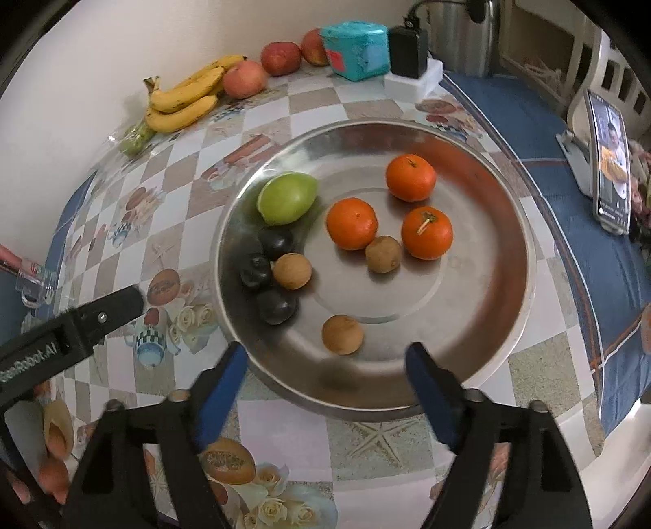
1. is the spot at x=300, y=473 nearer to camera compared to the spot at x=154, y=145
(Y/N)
Y
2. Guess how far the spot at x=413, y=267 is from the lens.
Around 0.173 metres.
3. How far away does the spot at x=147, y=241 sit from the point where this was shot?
Approximately 0.252 metres.
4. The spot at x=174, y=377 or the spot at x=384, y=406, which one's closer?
The spot at x=384, y=406 is closer to the camera.
